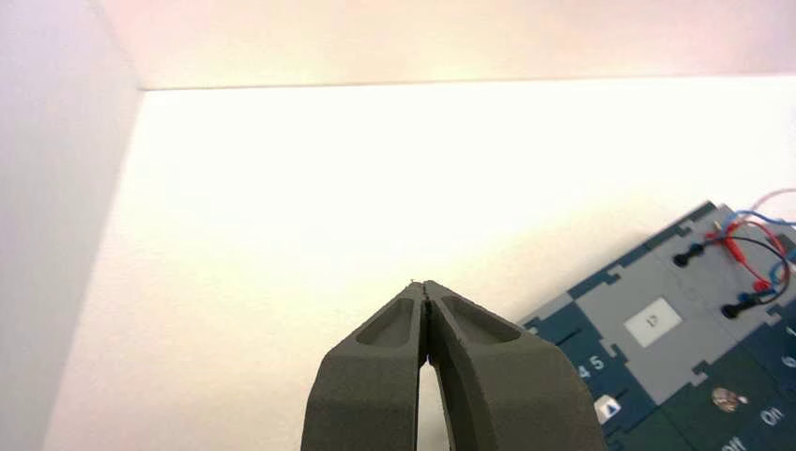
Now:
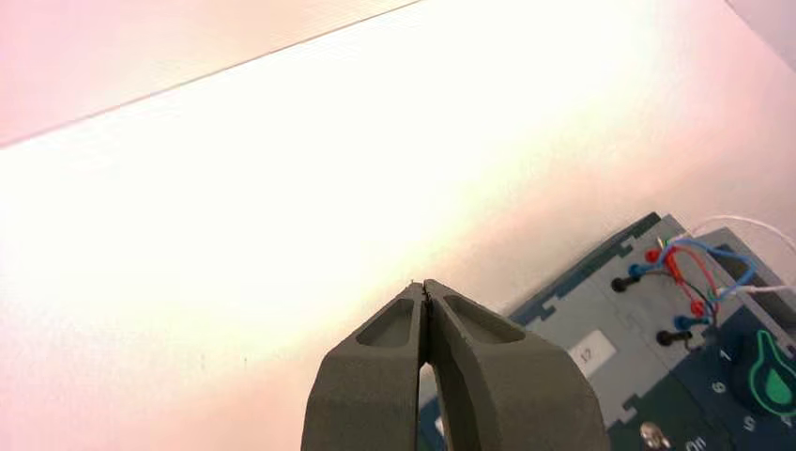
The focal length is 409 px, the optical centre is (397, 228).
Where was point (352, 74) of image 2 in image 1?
[541, 120]
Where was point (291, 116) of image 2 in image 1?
[477, 136]
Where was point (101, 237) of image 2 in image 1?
[290, 176]
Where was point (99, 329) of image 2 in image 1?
[261, 248]
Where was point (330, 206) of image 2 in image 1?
[492, 222]
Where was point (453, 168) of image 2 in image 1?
[617, 230]
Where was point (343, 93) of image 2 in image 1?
[528, 132]
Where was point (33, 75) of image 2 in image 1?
[298, 36]
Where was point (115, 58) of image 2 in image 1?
[360, 43]
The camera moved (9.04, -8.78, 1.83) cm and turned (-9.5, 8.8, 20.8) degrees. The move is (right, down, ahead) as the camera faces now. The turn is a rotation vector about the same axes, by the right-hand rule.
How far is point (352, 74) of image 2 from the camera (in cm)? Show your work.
Match in image 1: (541, 120)
Lens distortion: small
Without the rotation = (541, 120) rotated by (9.5, -8.8, -20.8) degrees = (421, 14)
Disparity in x = 421 - 352 = 69 px
Pixels from centre = 421 - 397 = 24 px
Depth = (focal length · move right - pixels from centre · move ahead) / disparity = (409 · 9.04 - 24 · 1.83) / 69 = (3697.36 - 43.92) / 69 = 3653.44 / 69 = 52.9 cm
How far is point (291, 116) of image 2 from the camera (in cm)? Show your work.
Match in image 1: (477, 136)
Lens distortion: small
Without the rotation = (477, 136) rotated by (9.5, -8.8, -20.8) degrees = (365, 52)
Disparity in x = 365 - 291 = 74 px
Pixels from centre = 365 - 397 = -32 px
Depth = (focal length · move right - pixels from centre · move ahead) / disparity = (409 · 9.04 - (-32) · 1.83) / 74 = (3697.36 - (-58.56)) / 74 = 3755.92 / 74 = 50.8 cm
